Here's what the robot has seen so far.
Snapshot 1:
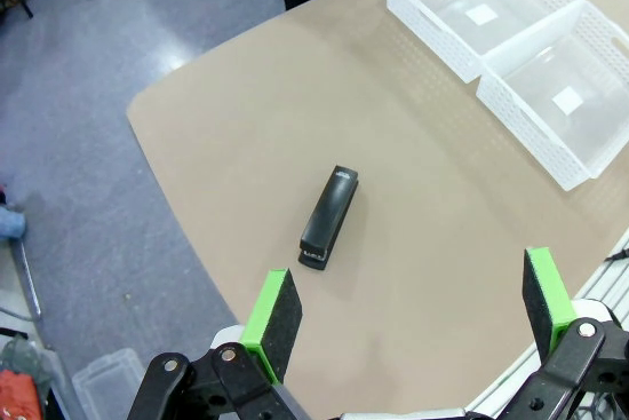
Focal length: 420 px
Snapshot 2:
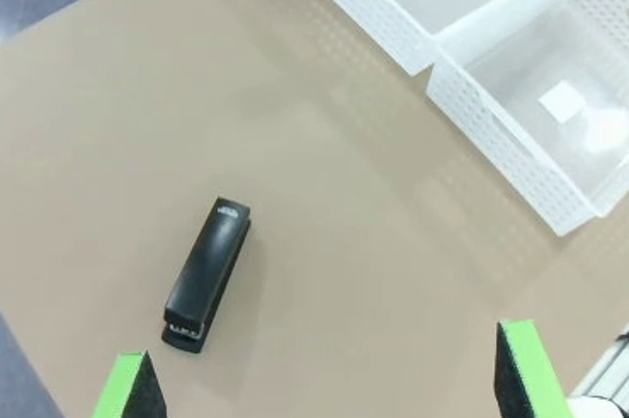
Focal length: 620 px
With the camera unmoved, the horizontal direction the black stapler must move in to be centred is right.
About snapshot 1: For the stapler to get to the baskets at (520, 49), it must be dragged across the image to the right.
